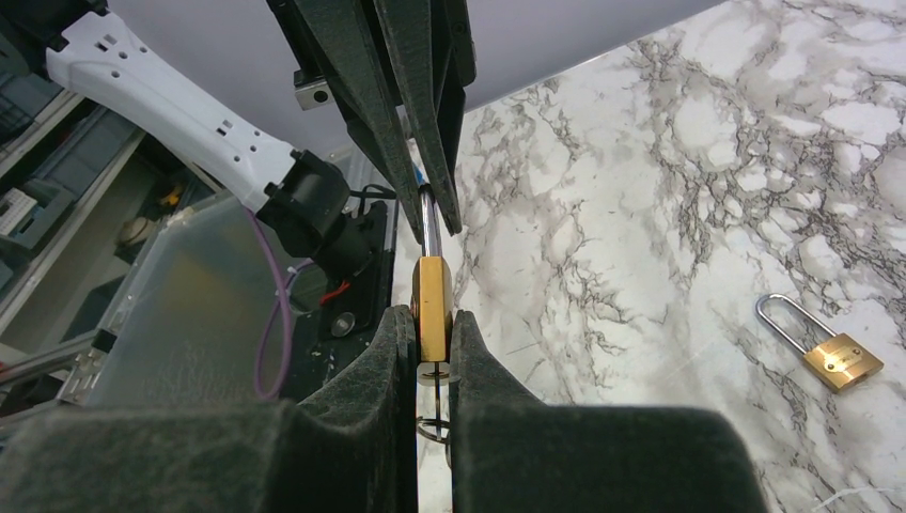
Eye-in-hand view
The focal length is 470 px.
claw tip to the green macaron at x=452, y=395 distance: no green macaron in this image
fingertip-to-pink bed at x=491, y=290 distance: not in frame
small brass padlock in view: yes
